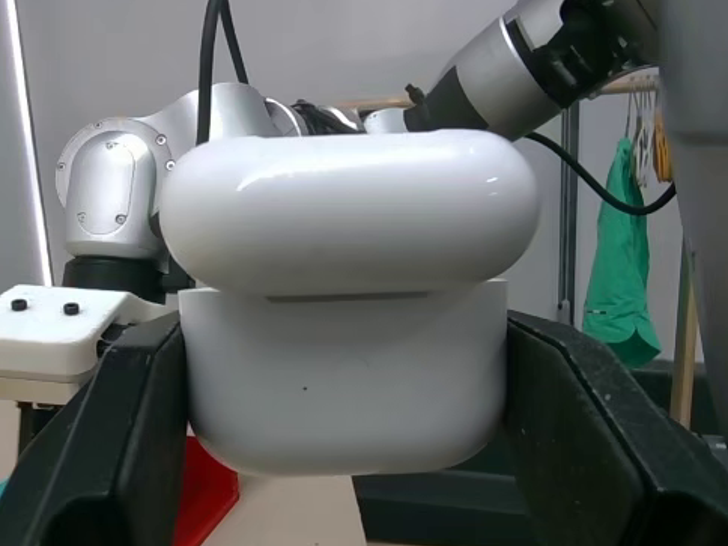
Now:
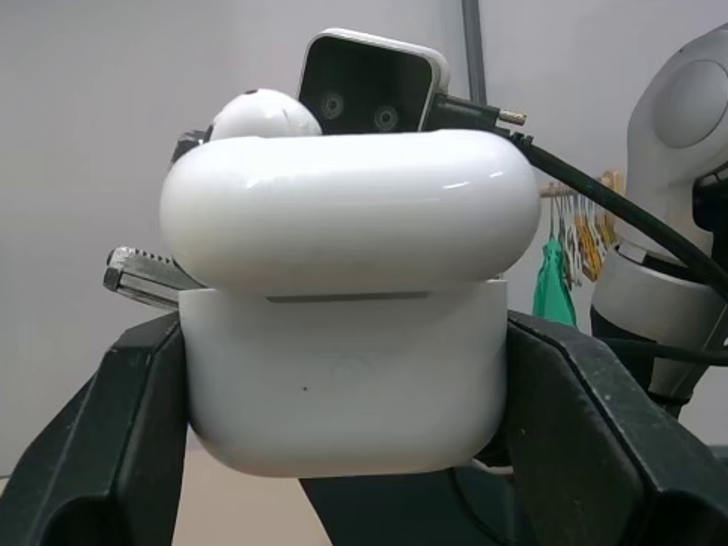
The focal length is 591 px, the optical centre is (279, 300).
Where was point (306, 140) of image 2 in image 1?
on the gripper
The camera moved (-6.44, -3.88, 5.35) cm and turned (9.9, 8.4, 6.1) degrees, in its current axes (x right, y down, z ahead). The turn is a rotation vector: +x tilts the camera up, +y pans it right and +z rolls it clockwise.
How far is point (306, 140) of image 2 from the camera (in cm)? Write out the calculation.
Same point in image 1: it moves with the camera, so can't triangulate
Estimated depth ≈ 7.7 cm
